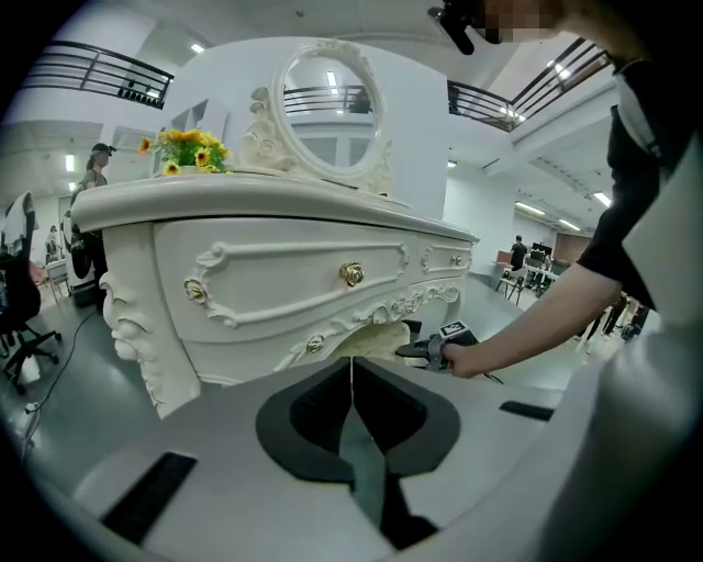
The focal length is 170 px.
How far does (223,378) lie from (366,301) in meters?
0.229

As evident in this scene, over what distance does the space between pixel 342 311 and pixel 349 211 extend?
14.0cm

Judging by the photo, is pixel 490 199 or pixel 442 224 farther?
pixel 490 199

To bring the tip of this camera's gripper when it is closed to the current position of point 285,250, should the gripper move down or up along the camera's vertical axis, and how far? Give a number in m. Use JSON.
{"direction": "up", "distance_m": 0.081}

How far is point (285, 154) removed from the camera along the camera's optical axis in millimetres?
437

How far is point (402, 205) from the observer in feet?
2.156

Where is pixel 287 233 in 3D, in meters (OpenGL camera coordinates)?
(-0.057, 0.043, -0.144)

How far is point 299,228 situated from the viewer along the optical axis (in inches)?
5.93

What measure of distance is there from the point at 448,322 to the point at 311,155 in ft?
2.951

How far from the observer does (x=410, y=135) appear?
82.2 cm

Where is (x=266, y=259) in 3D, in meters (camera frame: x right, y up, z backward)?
(-0.074, 0.018, -0.138)

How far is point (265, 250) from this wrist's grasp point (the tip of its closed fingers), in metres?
0.116

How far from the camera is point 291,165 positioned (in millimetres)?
462

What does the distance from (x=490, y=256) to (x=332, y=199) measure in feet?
15.319

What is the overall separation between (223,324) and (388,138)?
0.931 metres

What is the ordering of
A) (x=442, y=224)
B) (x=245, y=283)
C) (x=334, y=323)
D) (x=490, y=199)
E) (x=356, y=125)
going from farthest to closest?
(x=490, y=199) > (x=356, y=125) > (x=442, y=224) > (x=334, y=323) > (x=245, y=283)

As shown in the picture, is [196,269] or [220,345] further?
[220,345]

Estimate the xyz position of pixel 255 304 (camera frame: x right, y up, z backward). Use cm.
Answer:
(-9.0, -2.4, -14.5)

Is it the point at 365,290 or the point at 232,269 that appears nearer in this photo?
the point at 232,269

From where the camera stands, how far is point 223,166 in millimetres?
265

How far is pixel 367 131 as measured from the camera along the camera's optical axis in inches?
24.14

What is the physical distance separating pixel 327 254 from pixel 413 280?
25.8 cm

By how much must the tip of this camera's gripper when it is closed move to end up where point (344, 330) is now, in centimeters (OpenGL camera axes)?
(-1.7, -2.8, -14.9)

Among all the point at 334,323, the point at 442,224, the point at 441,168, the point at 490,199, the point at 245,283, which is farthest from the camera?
the point at 490,199

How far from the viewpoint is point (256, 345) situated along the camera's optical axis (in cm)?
16.1

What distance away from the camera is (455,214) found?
10.718 feet

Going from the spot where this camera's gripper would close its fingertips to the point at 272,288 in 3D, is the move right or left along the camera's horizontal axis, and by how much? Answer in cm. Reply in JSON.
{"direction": "left", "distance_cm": 8.2}
